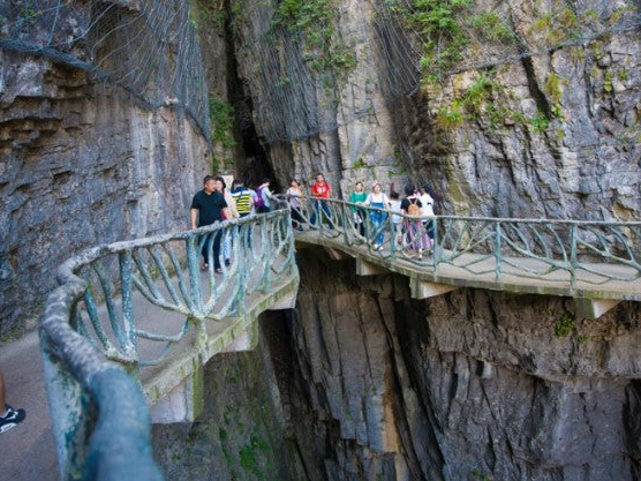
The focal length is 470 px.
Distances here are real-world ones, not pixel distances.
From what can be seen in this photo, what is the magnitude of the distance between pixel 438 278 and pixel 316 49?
310 inches

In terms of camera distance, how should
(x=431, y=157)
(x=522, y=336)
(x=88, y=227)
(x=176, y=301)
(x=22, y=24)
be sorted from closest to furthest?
(x=176, y=301), (x=22, y=24), (x=88, y=227), (x=522, y=336), (x=431, y=157)

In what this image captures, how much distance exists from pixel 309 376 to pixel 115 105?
324 inches

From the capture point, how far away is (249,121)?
1857 centimetres

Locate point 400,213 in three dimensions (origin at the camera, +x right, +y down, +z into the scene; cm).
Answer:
(118, -39, 689)

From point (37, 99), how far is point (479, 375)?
8222 mm

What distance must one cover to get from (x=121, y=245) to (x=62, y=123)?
3470 millimetres

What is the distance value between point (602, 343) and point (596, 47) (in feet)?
16.6

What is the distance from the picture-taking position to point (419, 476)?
1049cm

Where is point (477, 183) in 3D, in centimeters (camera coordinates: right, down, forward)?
(306, -110, 912)

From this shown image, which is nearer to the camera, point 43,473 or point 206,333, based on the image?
point 43,473

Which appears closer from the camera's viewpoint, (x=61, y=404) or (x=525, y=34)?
(x=61, y=404)

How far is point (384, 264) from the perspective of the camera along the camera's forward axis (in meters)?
7.38

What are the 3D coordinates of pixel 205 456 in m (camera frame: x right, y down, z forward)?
(-1.56, 2.94, 6.41)

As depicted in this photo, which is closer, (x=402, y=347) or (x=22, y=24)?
(x=22, y=24)

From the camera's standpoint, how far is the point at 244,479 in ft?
25.0

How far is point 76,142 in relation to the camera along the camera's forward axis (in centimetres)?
578

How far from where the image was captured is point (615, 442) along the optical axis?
26.6 feet

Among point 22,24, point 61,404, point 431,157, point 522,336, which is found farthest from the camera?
point 431,157

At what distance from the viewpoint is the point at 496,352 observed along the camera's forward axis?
8507 millimetres

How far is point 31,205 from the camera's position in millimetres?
5071

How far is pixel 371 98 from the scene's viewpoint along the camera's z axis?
37.4ft

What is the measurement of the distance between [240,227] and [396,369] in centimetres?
716
